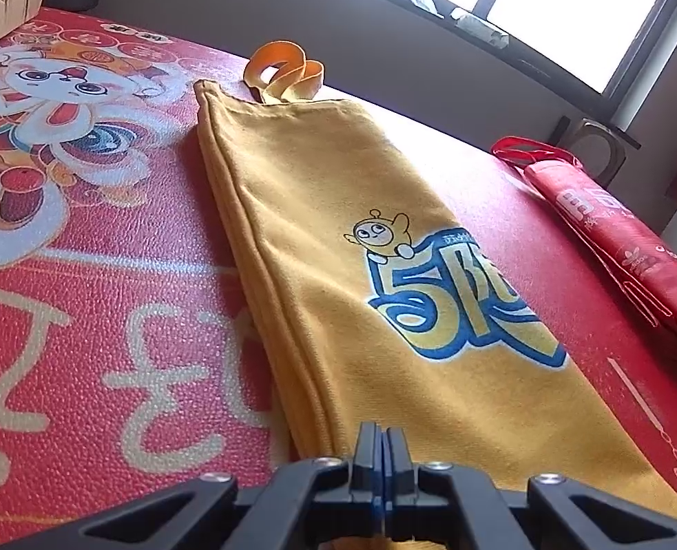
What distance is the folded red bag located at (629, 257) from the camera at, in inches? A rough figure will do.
Looks like 19 in.

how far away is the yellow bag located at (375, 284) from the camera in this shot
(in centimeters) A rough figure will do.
About 27 cm.

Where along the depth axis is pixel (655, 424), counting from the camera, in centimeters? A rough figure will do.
Close to 29 cm.

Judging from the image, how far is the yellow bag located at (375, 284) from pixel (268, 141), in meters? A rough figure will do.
Around 0.15 m.

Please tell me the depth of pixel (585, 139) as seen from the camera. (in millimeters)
It's about 1665 mm away.

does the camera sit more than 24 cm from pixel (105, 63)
yes

